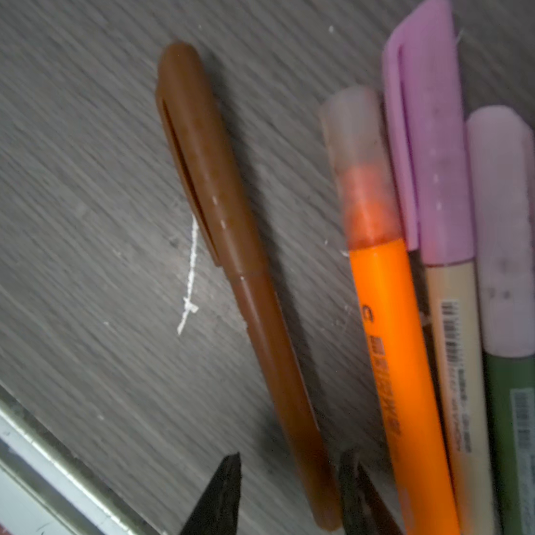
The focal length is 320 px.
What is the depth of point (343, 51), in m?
0.09
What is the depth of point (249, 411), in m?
0.11
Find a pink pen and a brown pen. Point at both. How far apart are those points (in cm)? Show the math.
Pink pen: at (420, 51), depth: about 7.5 cm
Brown pen: at (198, 142), depth: about 8.5 cm
Gap in the image plane: about 5.6 cm
Depth gap = 8.5 - 7.5 = 1.0 cm
Distance = sqrt(gap in the image plane^2 + depth gap^2) = sqrt(5.6^2 + 1.0^2) = 5.7 cm
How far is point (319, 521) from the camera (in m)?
0.10
